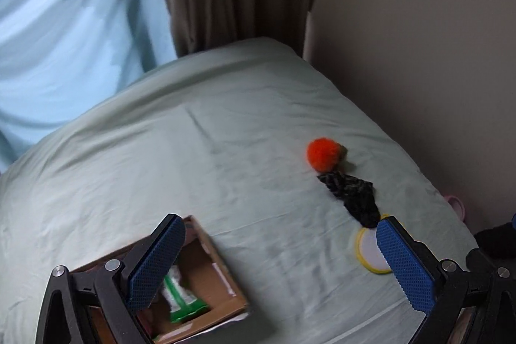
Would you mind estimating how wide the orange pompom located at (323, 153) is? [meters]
~0.084 m

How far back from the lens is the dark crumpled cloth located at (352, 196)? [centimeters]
~46.3 cm

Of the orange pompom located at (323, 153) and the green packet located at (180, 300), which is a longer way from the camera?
the orange pompom

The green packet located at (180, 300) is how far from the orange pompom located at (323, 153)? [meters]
~0.418 m

